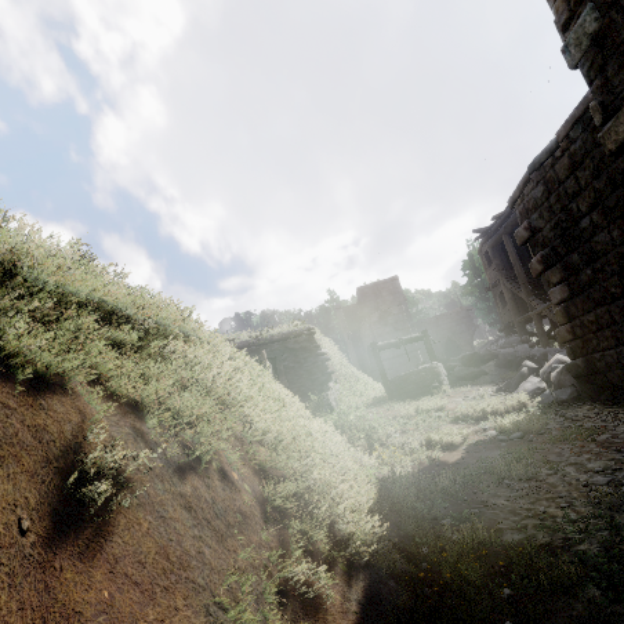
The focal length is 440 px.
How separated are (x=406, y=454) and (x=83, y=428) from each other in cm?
559

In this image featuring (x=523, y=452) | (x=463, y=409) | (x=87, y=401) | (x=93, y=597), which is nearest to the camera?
(x=93, y=597)

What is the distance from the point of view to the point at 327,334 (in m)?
59.1

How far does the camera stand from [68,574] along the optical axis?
1.80 m

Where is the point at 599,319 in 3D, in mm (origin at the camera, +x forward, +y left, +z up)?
(8168, -5744, -160)

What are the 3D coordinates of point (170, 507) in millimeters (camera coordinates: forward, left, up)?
(2356, 718, -1023)

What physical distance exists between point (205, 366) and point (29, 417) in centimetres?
164

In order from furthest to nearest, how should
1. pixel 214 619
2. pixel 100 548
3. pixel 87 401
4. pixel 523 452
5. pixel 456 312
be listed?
pixel 456 312
pixel 523 452
pixel 87 401
pixel 214 619
pixel 100 548

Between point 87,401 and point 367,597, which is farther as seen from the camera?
point 367,597

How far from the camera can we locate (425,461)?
6.59 meters

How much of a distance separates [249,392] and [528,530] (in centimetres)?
296

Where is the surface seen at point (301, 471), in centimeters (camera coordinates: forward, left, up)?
(358, 6, -131)

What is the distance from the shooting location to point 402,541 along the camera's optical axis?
156 inches

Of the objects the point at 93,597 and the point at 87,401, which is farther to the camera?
the point at 87,401

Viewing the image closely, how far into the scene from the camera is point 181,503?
8.00 feet

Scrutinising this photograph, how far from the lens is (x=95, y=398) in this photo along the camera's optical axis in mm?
2511

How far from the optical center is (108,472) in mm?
2147

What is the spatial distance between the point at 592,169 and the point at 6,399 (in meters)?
8.71

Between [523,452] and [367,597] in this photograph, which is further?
[523,452]

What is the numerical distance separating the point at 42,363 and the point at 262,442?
1.84 m

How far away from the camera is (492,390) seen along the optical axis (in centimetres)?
1189

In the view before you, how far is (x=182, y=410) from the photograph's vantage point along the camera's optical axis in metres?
3.09

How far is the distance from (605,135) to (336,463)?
517 cm
